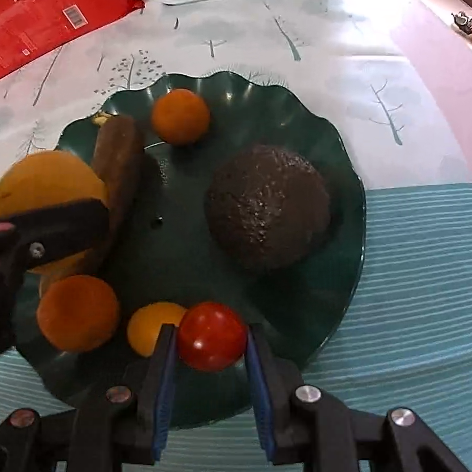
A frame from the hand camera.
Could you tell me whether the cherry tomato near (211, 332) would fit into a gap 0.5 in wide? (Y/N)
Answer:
N.
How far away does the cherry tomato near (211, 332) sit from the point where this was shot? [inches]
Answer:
4.2 in.
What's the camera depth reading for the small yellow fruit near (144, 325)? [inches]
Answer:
5.8 in.
